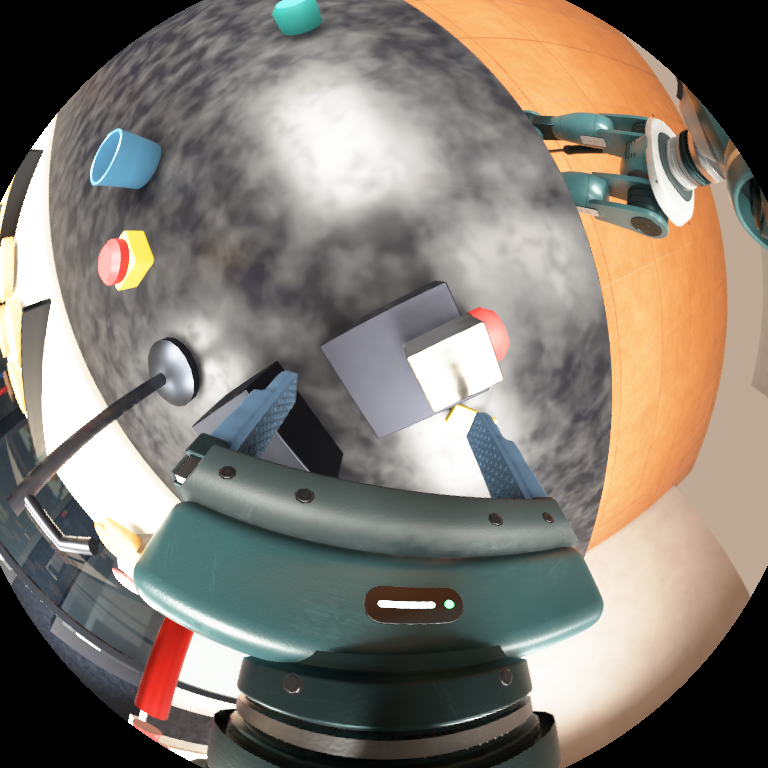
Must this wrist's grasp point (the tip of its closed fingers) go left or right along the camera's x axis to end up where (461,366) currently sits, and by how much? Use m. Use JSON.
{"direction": "right", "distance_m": 0.048}

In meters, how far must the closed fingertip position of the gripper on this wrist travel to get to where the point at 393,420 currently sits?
0.072

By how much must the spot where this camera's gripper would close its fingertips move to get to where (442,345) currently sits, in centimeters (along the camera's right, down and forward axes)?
(3.4, -3.8, 0.1)

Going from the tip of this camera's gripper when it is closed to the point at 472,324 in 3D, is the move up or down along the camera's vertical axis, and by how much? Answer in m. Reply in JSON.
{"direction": "up", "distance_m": 0.051}

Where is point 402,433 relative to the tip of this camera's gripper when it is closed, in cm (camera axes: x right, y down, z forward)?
(1.8, 4.0, 12.3)

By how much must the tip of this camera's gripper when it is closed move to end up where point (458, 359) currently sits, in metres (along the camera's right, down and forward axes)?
(0.045, -0.030, 0.004)

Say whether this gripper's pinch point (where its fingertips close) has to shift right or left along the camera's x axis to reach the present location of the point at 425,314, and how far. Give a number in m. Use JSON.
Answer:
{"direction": "right", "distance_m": 0.029}

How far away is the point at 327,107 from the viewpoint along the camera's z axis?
0.445 feet

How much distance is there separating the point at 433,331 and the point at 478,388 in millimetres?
51

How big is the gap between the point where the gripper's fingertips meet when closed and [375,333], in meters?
0.066

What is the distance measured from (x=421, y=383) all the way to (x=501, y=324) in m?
0.073

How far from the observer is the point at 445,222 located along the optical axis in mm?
188

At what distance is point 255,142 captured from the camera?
14.8 cm

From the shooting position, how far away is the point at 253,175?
0.540 ft

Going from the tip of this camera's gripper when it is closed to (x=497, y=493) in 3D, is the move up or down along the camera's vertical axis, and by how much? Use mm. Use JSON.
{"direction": "down", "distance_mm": 38}

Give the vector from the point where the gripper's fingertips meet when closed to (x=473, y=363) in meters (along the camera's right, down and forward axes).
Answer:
(0.056, -0.027, 0.005)

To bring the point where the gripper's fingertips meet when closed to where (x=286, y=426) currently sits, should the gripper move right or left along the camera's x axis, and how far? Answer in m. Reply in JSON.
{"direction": "left", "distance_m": 0.087}

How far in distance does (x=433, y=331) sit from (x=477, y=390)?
5.2cm

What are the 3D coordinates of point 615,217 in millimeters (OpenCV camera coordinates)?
(555, -399, 336)

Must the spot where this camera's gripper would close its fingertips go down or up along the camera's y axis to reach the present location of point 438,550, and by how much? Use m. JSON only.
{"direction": "down", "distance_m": 0.023}
